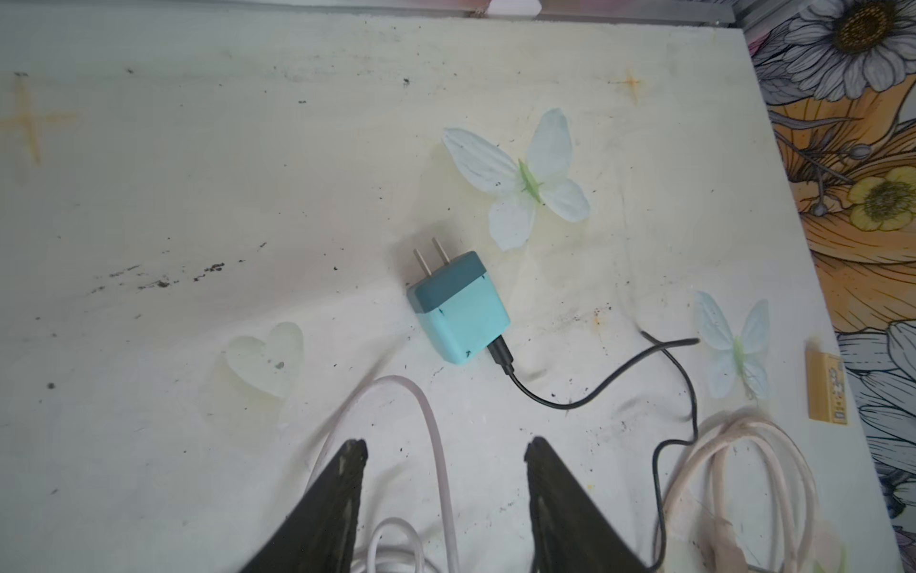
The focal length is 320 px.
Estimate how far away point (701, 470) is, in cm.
25.0
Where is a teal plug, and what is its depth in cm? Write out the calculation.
Pixel: (456, 303)
Opposite edges: (418, 316), (490, 280)
Size in pixels = sqrt((490 - 418)^2 + (316 - 280)^2) = 80 px
True size ≈ 4.2 cm
Depth = focal length * true size / size in pixels = 320 * 4.2 / 80 = 16.8 cm
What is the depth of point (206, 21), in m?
0.166
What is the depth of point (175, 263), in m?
0.149
